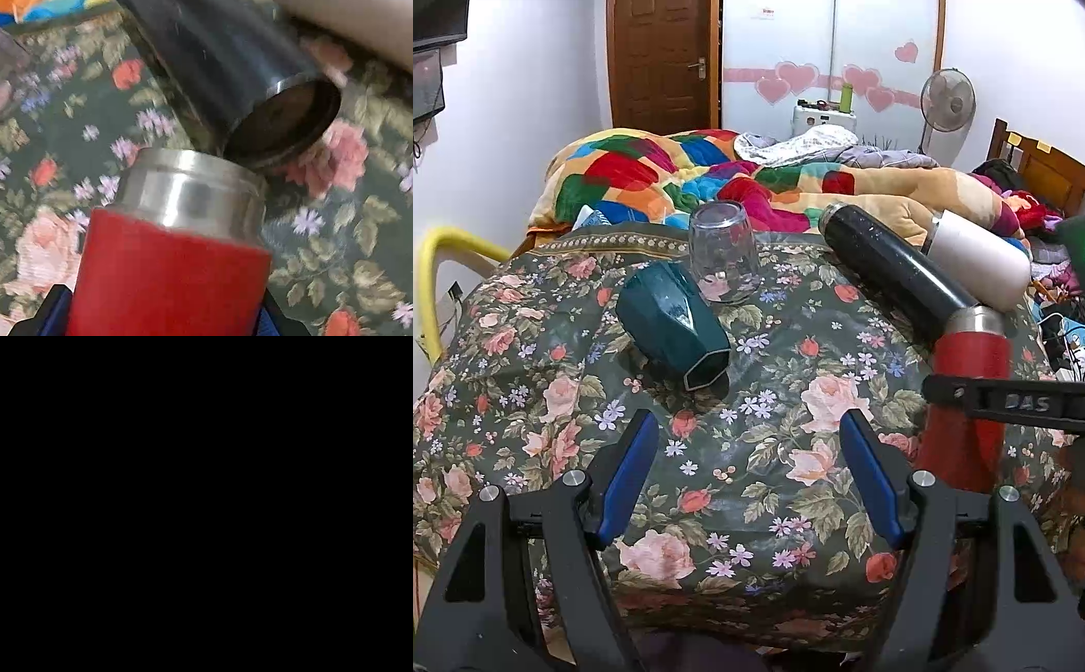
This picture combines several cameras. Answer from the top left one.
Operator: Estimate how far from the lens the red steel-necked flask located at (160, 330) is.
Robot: 0.075 meters
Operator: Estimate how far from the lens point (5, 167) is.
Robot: 0.190 meters
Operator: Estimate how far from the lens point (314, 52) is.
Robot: 0.186 meters
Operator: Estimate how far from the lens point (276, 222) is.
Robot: 0.143 meters
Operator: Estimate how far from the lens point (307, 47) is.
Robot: 0.189 meters
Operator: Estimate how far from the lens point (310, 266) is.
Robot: 0.131 meters
